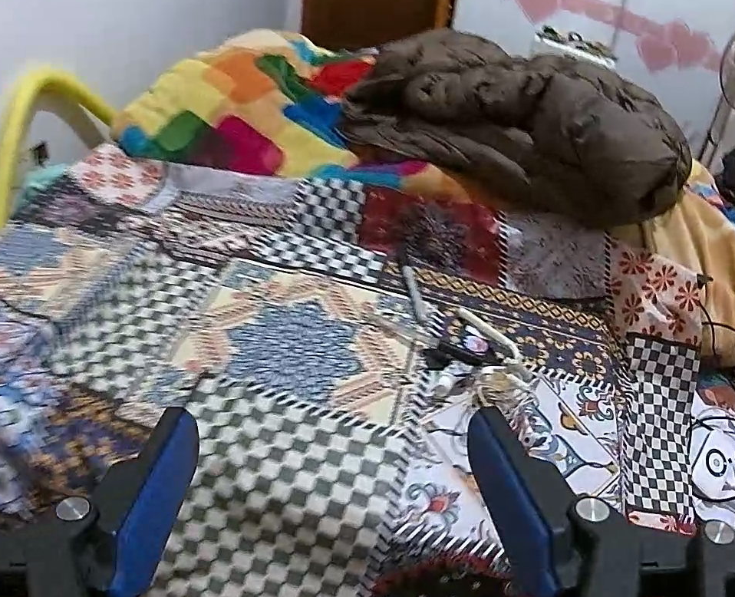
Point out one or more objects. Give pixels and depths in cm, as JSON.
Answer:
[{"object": "brown jacket", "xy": [525, 114], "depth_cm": 57.7}, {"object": "patchwork bedspread", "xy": [272, 353], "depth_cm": 44.3}, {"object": "colourful blanket", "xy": [249, 106], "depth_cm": 77.0}]

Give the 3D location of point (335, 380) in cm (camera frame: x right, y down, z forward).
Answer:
(-2.9, 7.5, 42.9)

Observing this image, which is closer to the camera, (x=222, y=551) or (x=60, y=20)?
(x=222, y=551)

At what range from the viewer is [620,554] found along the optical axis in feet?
0.209

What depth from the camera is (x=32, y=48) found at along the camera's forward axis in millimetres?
951

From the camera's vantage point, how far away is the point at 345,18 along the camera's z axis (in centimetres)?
257.2

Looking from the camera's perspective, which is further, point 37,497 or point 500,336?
point 500,336

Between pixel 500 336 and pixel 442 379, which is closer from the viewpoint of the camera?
pixel 442 379

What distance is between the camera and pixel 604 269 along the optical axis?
59.4 centimetres

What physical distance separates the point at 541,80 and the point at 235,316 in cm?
49.4

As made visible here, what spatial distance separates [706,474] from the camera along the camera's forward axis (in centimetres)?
46.7

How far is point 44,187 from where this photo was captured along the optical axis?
0.612 meters

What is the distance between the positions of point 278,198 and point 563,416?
0.498 m

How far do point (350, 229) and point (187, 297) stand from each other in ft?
0.867

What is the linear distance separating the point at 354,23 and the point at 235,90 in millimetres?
2245

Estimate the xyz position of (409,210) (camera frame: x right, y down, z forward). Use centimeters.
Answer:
(5.8, -12.1, 64.3)

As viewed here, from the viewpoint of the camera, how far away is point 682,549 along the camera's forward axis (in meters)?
0.062

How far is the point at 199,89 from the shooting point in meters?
0.772
